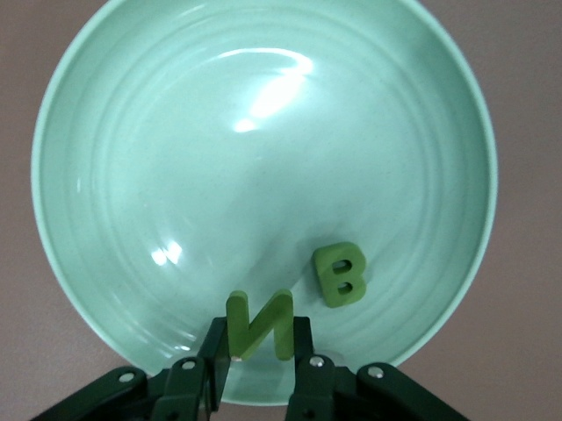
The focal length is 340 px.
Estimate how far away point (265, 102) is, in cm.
15.8
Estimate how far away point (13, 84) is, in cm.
15.9
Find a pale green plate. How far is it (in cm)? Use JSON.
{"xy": [221, 139], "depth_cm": 16.2}
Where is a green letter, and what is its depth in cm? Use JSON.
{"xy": [274, 317], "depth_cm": 14.6}
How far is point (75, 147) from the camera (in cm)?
15.1
